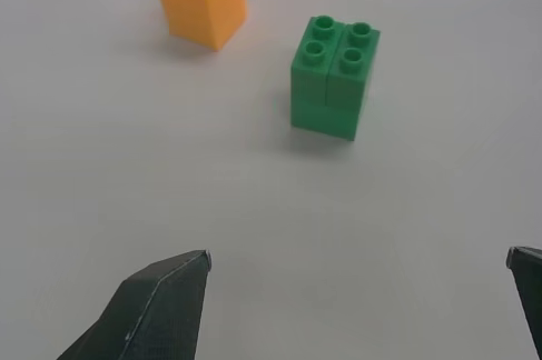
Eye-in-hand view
Input: In the real world, how wide is the green cube seen at column 333, row 77? A rough figure will do. Reply in plain English.
Output: Roughly 3 centimeters.
Input: I want the one farther from the camera, the orange-yellow cube seen at column 199, row 3 or the green cube seen at column 333, row 77. Reply in plain English.
Output: The orange-yellow cube, by depth.
Input: Can you estimate how far the green cube seen at column 333, row 77 is from the orange-yellow cube seen at column 199, row 3? A rough figure will do. Reply in plain English.
Output: It's about 8 centimeters.
Input: what length is the green cube seen at column 333, row 77
A rough figure will do. Reply in plain English.
Output: That's around 5 centimeters.
